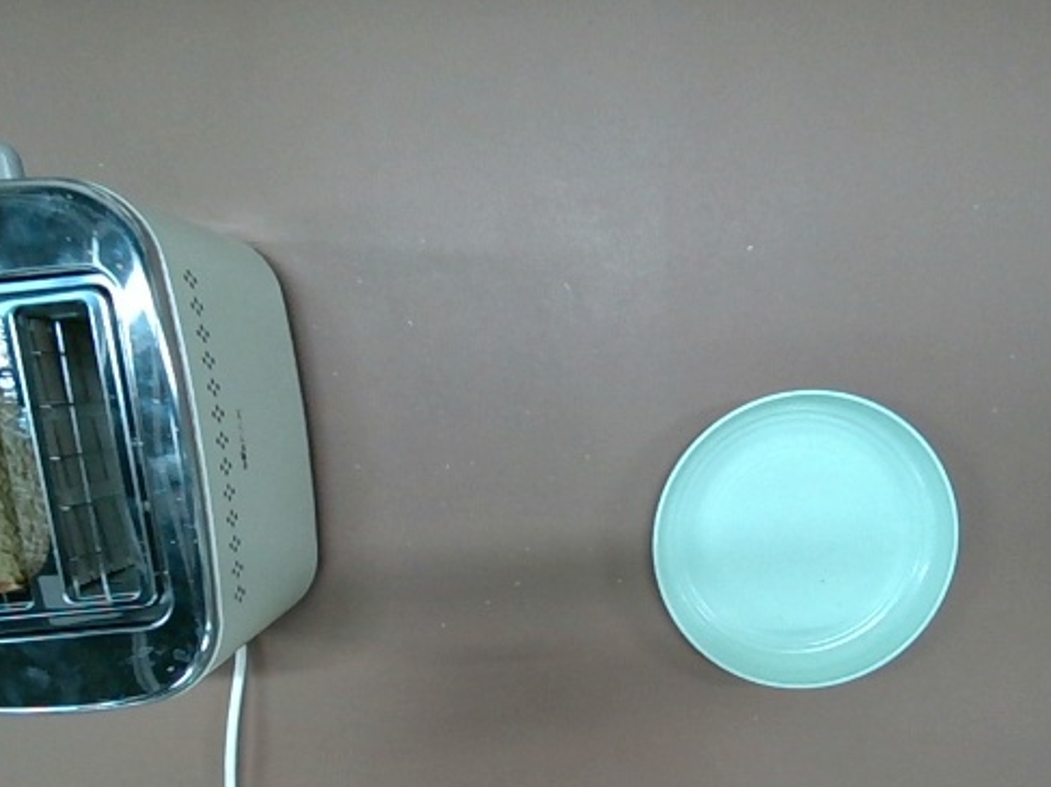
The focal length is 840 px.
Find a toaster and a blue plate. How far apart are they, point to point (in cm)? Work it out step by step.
Toaster: pixel (128, 328), depth ~ 37.2 cm
Blue plate: pixel (808, 518), depth ~ 55.9 cm
Difference in the image plane ~ 36.9 cm
Depth difference = 55.9 - 37.2 = 18.7 cm
Total distance = sqrt(difference in the image plane**2 + depth difference**2) = sqrt(36.9**2 + 18.7**2) = 41.4 cm
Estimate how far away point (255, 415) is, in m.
0.461
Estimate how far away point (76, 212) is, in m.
0.363
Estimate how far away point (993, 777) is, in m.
0.591
